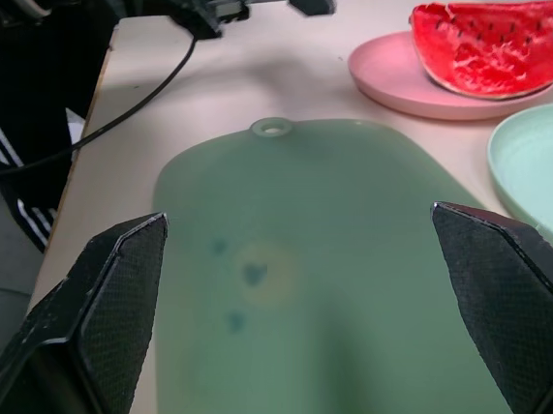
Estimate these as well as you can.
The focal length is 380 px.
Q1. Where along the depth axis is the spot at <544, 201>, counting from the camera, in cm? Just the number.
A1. 25.2

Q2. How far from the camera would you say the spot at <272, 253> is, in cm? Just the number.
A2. 22.9

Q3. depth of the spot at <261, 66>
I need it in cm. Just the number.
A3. 45.3

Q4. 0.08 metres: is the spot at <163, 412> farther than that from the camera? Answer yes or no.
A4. Yes.

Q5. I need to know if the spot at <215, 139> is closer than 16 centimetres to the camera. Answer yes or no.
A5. No.

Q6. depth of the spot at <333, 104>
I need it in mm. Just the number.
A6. 373

